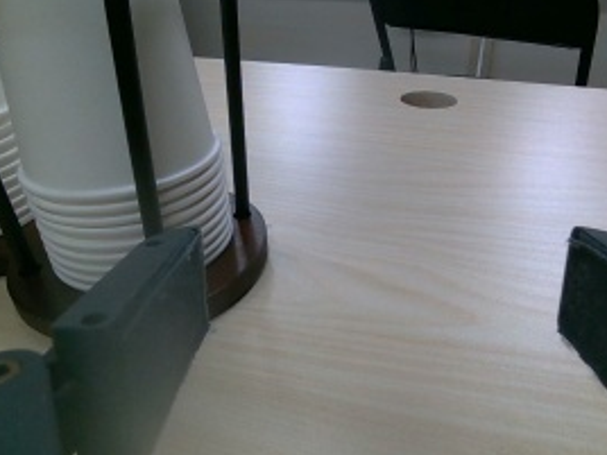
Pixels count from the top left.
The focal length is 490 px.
- Which one's further back, the surface at (98, 87) or the surface at (404, 89)?
- the surface at (404, 89)
- How far does the camera sit from the surface at (69, 184) (inches)?
- 7 inches
- Quick one: depth of the surface at (252, 447) (inches)?
- 6 inches
- The surface at (132, 207) is less than 20 inches from camera, true?
- yes
- Along the viewing direction, how far away is the surface at (309, 179) (inches)?
- 12 inches
- i need the depth for the surface at (574, 114)
Give it in inches.
- 15 inches
